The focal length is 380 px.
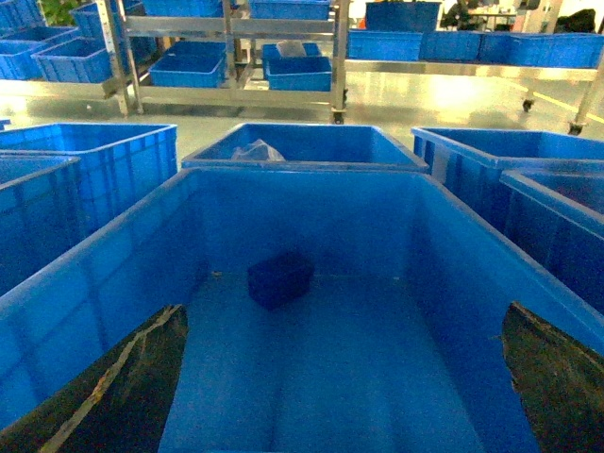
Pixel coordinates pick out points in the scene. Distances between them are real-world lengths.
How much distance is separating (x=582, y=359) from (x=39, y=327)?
0.253 m

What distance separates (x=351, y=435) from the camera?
0.316 metres

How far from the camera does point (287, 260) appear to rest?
0.505 metres

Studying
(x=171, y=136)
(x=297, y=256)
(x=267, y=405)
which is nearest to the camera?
(x=267, y=405)

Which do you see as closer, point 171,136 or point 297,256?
point 297,256

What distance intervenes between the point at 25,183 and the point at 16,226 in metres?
0.050

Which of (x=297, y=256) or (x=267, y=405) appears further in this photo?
(x=297, y=256)

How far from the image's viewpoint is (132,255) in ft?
1.069

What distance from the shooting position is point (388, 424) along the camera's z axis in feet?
1.069

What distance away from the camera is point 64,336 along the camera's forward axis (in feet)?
0.779

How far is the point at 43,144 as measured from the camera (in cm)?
89.0

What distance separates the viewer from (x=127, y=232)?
1.045 ft

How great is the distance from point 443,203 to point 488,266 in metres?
0.118

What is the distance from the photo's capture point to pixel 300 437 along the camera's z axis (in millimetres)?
314

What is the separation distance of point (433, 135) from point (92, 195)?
64.9 centimetres

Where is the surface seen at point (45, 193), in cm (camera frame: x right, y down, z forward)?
(-33.4, -5.3, 47.7)

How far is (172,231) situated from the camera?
0.418 metres

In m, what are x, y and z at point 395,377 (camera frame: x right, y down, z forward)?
(0.084, 0.140, 0.376)

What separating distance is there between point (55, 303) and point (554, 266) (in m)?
0.447

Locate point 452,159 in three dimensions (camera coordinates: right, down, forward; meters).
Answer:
(0.259, -0.141, 0.694)

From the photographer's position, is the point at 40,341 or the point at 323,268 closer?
the point at 40,341

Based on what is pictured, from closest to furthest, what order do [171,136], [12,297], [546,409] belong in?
[546,409], [12,297], [171,136]

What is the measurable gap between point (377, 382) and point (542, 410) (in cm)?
30.4
